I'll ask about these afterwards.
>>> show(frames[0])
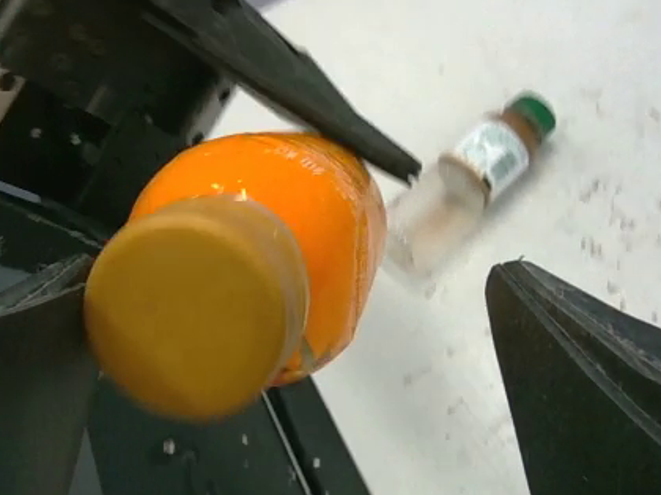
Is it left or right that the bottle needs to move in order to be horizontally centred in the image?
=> left
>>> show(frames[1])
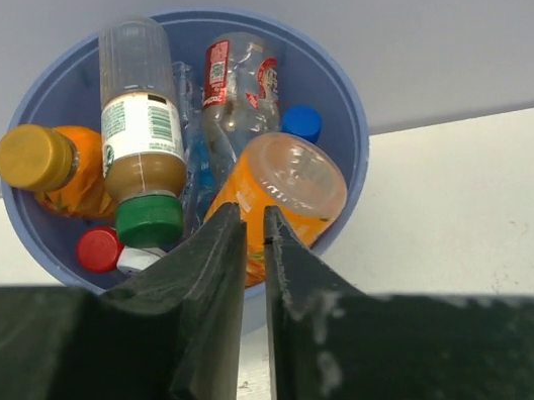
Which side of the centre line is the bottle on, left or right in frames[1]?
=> left
